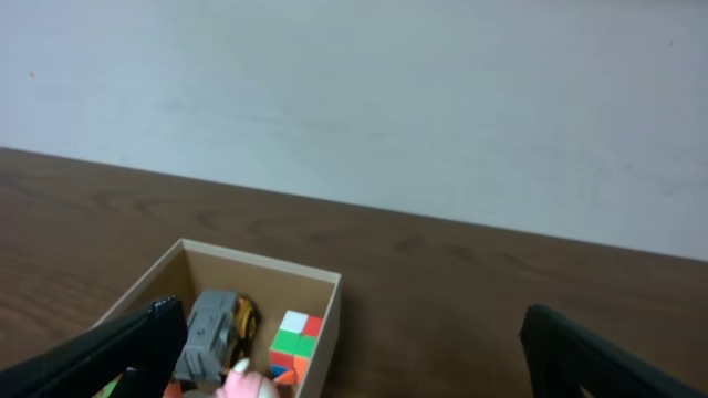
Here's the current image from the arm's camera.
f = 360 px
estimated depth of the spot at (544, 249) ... 57 cm.
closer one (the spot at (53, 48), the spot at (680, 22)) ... The spot at (680, 22).
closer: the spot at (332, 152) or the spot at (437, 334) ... The spot at (437, 334).
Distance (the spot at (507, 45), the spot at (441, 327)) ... 36 cm.
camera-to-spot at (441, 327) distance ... 44 cm.
